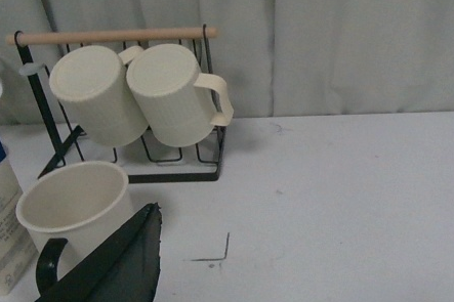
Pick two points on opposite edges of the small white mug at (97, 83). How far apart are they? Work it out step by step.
True size ~ 11.0 cm
Endpoints: (94, 45), (102, 143)
Size in pixels = sqrt((102 - 94)**2 + (143 - 45)**2) = 98 px
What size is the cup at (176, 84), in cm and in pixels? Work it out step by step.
True size ~ 11.5 cm
Endpoints: (156, 45), (204, 136)
Size in pixels = sqrt((204 - 156)**2 + (136 - 45)**2) = 103 px
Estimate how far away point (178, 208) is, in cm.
46.9
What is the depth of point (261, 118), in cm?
63.4
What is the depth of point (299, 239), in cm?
42.5
